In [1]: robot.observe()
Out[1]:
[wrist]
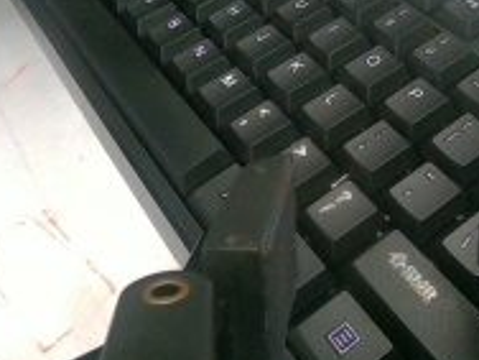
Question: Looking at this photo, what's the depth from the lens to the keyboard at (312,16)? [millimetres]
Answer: Around 180 mm.

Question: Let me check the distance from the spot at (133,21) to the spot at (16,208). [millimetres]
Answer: It's about 73 mm.

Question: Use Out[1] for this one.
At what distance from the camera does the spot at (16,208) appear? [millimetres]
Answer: Looks like 188 mm.

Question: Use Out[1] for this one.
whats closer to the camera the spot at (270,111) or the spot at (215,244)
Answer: Closer: the spot at (215,244)

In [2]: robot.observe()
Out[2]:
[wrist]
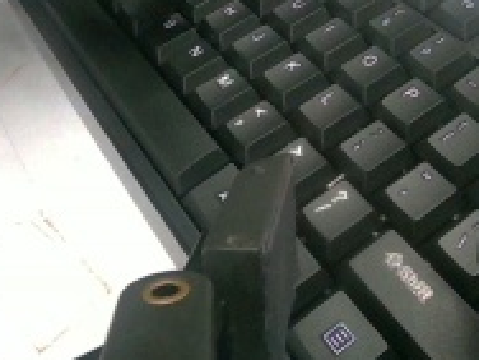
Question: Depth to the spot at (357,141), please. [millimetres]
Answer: 145 mm.

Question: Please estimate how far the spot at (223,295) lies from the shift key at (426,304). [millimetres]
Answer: About 61 mm apart.

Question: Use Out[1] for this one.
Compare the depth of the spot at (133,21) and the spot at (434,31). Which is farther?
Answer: The spot at (133,21) lies farther out.

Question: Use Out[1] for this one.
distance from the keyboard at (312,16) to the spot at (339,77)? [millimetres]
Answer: About 28 mm, straight-line.

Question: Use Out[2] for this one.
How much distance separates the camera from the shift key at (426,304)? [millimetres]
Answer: I'd say 116 mm.

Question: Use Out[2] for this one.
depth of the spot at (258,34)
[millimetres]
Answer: Roughly 181 mm from the viewpoint.

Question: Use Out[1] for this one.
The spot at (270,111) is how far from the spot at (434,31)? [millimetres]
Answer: Estimated: 59 mm.

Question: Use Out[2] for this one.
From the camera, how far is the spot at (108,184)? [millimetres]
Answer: I'd estimate 185 mm.

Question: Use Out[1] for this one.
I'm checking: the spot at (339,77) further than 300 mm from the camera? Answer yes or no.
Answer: no

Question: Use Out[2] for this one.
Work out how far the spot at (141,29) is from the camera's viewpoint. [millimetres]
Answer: I'd say 199 mm.

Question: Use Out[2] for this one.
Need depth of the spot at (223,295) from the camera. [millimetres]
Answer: The spot at (223,295) sits about 74 mm away.

